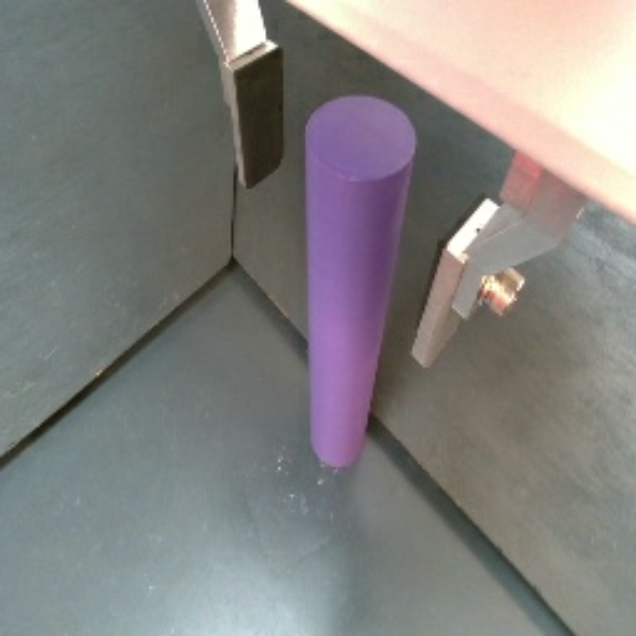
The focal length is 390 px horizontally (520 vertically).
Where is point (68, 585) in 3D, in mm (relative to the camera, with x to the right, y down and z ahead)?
(-123, 101, 195)

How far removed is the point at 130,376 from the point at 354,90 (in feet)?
0.644

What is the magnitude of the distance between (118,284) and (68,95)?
0.088 m

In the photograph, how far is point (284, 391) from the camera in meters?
0.246

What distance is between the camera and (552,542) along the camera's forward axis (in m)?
0.179

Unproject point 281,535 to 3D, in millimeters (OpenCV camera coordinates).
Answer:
(-15, 86, 206)

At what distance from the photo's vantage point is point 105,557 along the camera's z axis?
201 mm

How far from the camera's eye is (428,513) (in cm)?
21.1

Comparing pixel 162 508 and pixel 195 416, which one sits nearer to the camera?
pixel 162 508

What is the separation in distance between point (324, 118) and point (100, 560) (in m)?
0.198

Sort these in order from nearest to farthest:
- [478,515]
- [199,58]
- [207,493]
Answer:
[478,515], [207,493], [199,58]

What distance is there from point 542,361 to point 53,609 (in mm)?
255

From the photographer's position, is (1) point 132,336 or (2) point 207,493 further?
(1) point 132,336

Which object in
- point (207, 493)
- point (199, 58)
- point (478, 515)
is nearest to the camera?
point (478, 515)

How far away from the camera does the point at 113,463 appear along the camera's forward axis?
225 millimetres

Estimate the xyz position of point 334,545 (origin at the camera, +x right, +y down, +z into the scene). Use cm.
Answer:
(1.2, 8.9, 20.4)

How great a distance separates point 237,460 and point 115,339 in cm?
9.9

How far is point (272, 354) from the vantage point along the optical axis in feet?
0.850

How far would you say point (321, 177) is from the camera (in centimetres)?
11.0

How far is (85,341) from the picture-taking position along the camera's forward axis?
9.37 inches

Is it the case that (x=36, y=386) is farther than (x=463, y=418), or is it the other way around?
(x=36, y=386)

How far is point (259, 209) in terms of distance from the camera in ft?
0.896

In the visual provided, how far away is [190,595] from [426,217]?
0.192 metres
